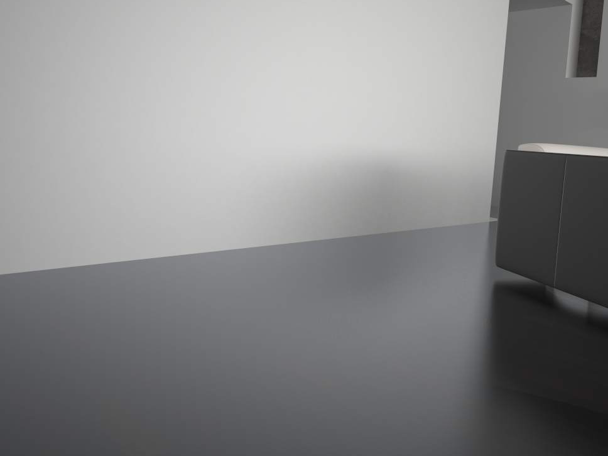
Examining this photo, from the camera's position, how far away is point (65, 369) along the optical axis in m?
1.50

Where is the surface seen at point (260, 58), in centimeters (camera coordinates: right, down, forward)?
(-24, -94, 298)

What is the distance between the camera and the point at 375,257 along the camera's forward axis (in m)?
3.15

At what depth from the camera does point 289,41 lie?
10.2ft

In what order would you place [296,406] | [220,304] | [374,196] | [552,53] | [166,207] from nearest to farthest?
[296,406], [220,304], [166,207], [374,196], [552,53]

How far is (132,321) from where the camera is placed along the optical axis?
1871 millimetres

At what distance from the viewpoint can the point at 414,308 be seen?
226 centimetres

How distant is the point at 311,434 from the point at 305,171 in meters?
2.24

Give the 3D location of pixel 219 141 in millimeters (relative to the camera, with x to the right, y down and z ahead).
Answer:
(-448, -460, 2895)

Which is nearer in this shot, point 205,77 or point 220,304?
point 220,304

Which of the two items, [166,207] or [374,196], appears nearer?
[166,207]

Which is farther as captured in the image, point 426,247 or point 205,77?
point 426,247

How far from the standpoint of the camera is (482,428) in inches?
53.7

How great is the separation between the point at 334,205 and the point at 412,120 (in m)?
0.99

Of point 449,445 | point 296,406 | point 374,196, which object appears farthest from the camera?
point 374,196

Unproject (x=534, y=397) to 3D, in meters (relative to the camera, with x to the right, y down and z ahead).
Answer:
(0.62, 0.45, 1.55)

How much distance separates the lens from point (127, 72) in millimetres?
2478

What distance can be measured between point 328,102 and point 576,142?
3.63 metres

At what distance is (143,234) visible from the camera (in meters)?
2.69

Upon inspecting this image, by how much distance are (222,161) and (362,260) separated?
0.93m

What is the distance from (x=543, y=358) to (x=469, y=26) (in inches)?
131

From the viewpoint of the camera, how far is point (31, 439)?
1.17 meters

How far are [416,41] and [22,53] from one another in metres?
2.71
